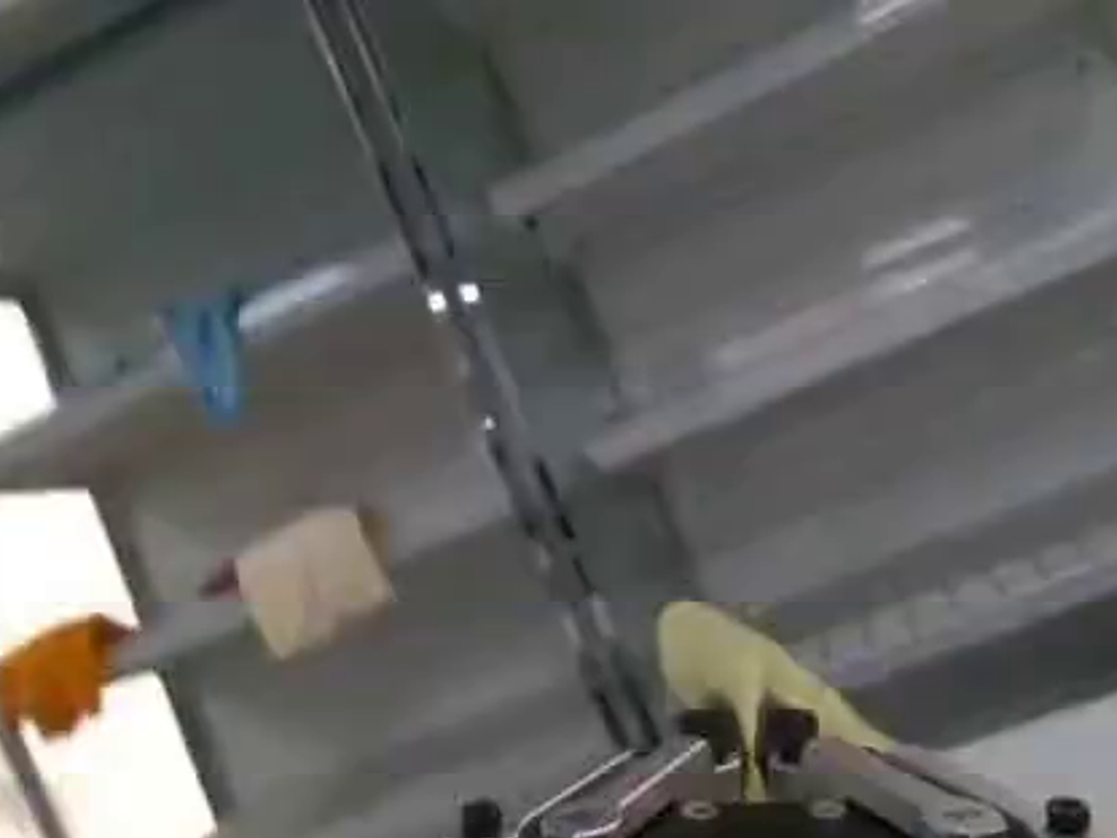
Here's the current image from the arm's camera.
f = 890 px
- Exceeds 0.26 m in width: the cloth near <49, 675>?
a: Yes
b: No
- b
- How far off is the cloth near <49, 675> from whoever took this picture?
a: 2.17 m
b: 3.92 m
c: 7.08 m
d: 1.20 m
- d
